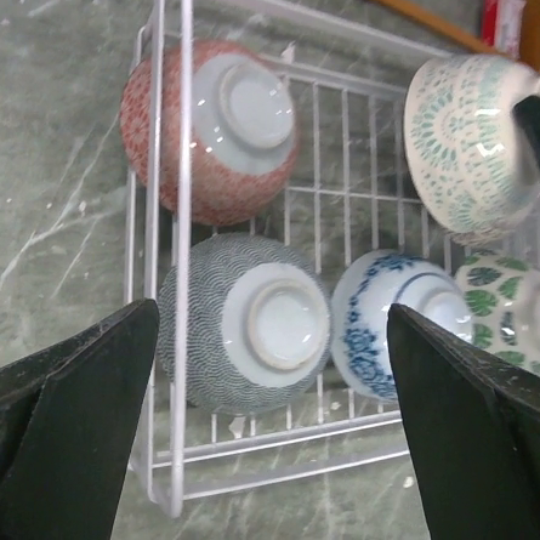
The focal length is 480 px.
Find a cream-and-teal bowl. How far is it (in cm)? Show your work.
Pixel: (472, 166)
Opposite edges: (452, 231), (495, 56)
Size in pixels = √((495 − 452)² + (231 − 56)²) = 180 px
True size ≈ 10.3 cm
Distance from the camera = focal length × true size ÷ size in pixels = 480 × 10.3 ÷ 180 = 27.5 cm
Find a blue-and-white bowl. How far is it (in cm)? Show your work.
Pixel: (386, 278)
Opposite edges: (335, 363), (446, 273)
Size in pixels = √((446 − 335)² + (363 − 273)²) = 143 px
True size ≈ 10.3 cm
Distance from the camera = focal length × true size ÷ size in pixels = 480 × 10.3 ÷ 143 = 34.6 cm
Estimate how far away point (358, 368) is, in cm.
32.2
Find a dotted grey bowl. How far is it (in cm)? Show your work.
Pixel: (259, 303)
Opposite edges: (257, 412), (261, 237)
Size in pixels = √((261 − 257)² + (412 − 237)²) = 175 px
True size ≈ 10.1 cm
Distance from the camera = focal length × true size ÷ size in pixels = 480 × 10.1 ÷ 175 = 27.7 cm
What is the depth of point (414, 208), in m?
0.453
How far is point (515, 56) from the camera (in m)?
0.520
